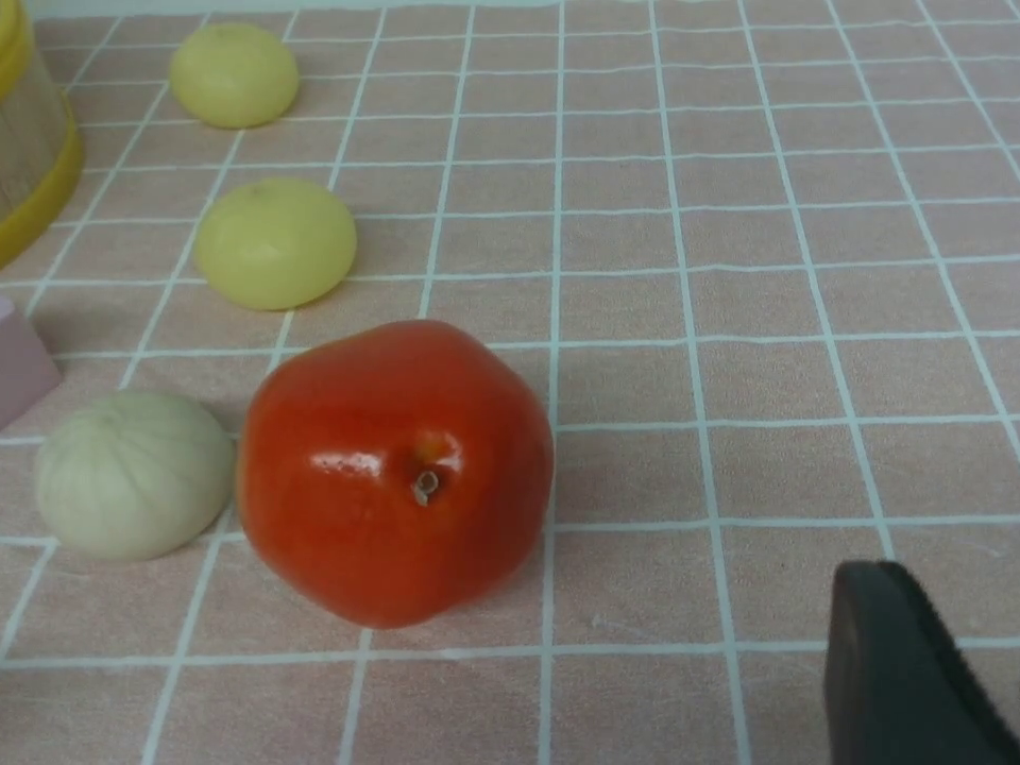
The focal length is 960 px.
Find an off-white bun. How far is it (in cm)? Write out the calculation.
Location: (135, 474)
Opposite edges: (131, 561), (138, 390)
Size in the image = √((138 − 131)² + (561 − 390)²) = 171 px
Real size ≈ 4.9 cm
Depth = focal length × real size ÷ size in the image = 960 × 4.9 ÷ 171 = 27.5 cm
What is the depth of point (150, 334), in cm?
35.4
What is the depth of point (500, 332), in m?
0.352
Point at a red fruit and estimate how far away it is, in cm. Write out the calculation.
Location: (395, 472)
Opposite edges: (244, 527), (546, 424)
Size in the image = √((546 − 244)² + (527 − 424)²) = 319 px
Real size ≈ 7.6 cm
Depth = focal length × real size ÷ size in the image = 960 × 7.6 ÷ 319 = 22.9 cm
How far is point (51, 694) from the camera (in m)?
0.254
